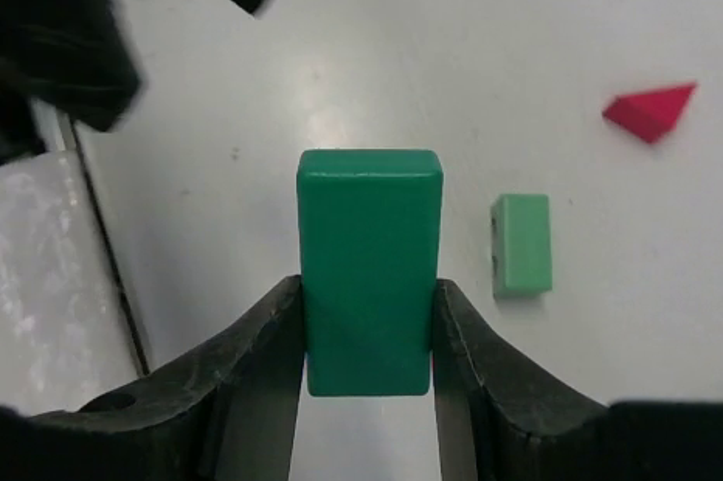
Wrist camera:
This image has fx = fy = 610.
To bring the notched green block seen at (522, 218) horizontally closer to the long green block seen at (370, 204), is moving it leftward in the image the wrong way? no
If the long green block seen at (370, 204) got shoved away from the notched green block seen at (522, 218), would it move to the right from the camera's view? no
A helper must lay a rope straight from the camera to one object. Which requires the shortest rope, the long green block seen at (370, 204) or the notched green block seen at (522, 218)? the long green block
